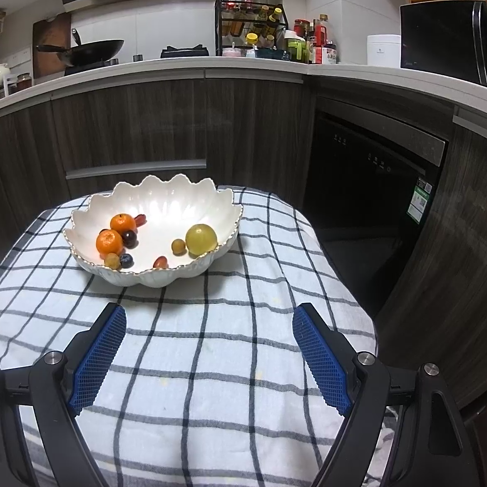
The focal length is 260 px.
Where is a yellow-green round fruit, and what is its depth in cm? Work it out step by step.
Position in the image: (200, 239)
Edges: (186, 244), (215, 232)
Apparent span = √((215 − 186)² + (244 − 232)²) = 31 px
Real span ≈ 4.5 cm
Depth = focal length × real span ÷ apparent span = 260 × 4.5 ÷ 31 = 37.7 cm
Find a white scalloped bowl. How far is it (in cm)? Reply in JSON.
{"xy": [179, 203], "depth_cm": 49.5}
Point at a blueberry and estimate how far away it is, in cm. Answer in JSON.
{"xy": [125, 259], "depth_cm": 36.9}
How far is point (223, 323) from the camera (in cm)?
29.5
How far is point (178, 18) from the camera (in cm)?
100.3
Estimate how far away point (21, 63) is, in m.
0.991
